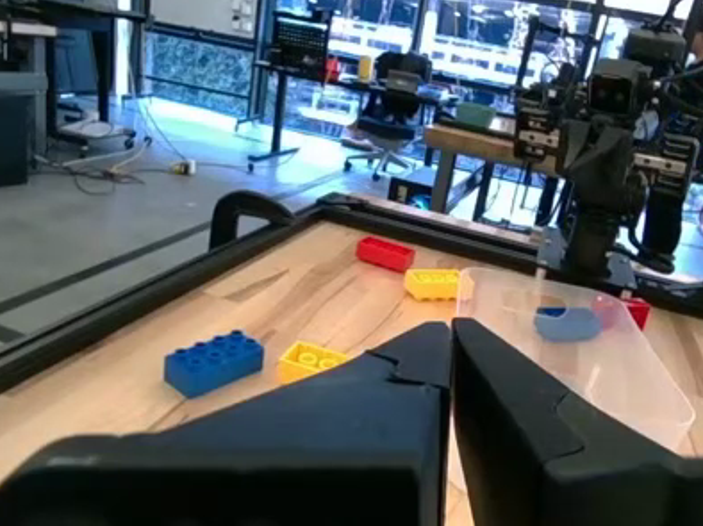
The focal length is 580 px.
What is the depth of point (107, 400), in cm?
37.9
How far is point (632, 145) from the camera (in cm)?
56.7
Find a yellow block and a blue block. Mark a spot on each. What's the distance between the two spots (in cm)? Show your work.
Yellow block: at (430, 284), depth ~ 62.8 cm
Blue block: at (207, 364), depth ~ 40.6 cm
Difference in the image plane ~ 17.6 cm
Depth difference = 62.8 - 40.6 = 22.2 cm
Straight-line distance = sqrt(difference in the image plane**2 + depth difference**2) = sqrt(17.6**2 + 22.2**2) = 28.3 cm
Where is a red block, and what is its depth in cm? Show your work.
Location: (379, 250)
Opposite edges: (357, 245), (411, 263)
Apparent size = sqrt((411 - 357)**2 + (263 - 245)**2) = 57 px
Real size ~ 7.1 cm
Depth = focal length * real size / apparent size = 580 * 7.1 / 57 = 72.2 cm
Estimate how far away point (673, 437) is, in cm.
32.4
